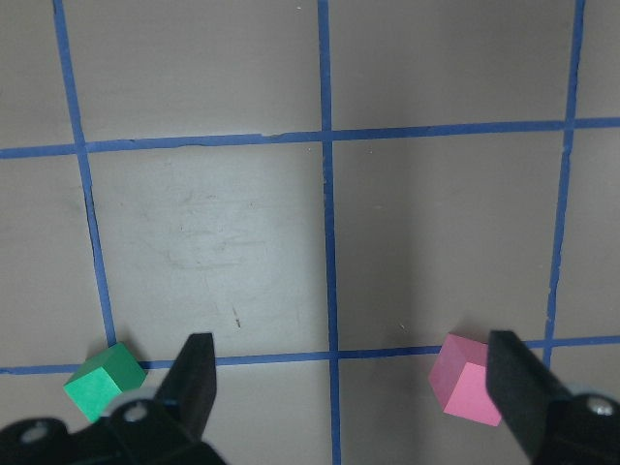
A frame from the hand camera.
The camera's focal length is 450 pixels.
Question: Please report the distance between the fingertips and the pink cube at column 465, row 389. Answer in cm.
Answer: approx. 34.0 cm

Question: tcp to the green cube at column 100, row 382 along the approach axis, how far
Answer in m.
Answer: approx. 0.257 m

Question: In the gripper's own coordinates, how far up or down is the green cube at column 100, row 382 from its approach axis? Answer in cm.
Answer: down: 16.9 cm

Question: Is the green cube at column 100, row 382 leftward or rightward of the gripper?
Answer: left

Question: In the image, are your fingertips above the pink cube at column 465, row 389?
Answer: yes

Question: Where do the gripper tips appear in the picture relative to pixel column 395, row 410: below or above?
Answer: above

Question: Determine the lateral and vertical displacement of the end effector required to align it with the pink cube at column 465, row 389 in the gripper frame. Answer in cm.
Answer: right: 12.8 cm / down: 17.5 cm

